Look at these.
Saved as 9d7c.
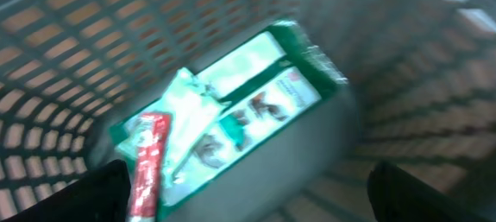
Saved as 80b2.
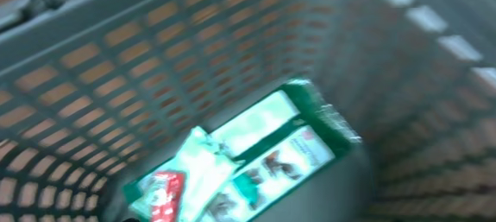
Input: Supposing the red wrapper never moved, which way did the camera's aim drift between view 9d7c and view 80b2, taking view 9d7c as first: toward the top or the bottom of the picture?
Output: The top
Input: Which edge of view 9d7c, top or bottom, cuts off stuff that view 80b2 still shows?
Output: Top
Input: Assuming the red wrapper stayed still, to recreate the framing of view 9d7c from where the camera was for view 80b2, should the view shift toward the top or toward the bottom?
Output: Toward the bottom
